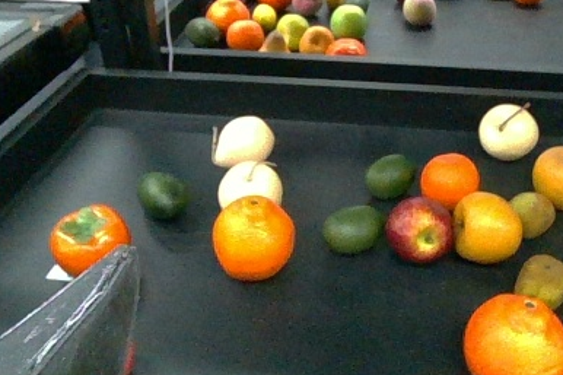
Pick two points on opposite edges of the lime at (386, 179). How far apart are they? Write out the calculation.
True size ≈ 7.2 cm
Endpoints: (372, 194), (407, 159)
Size in pixels = √((407 - 372)² + (194 - 159)²) = 49 px
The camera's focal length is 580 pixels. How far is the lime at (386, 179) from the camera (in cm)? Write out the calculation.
Distance = focal length × true size / size in pixels = 580 × 7.2 / 49 = 85.2 cm
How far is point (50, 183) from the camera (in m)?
0.87
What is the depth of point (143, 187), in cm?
78.9
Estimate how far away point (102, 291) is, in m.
0.09
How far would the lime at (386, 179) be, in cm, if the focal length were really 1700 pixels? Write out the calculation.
Distance = focal length × true size / size in pixels = 1700 × 7.2 / 49 = 249.8 cm
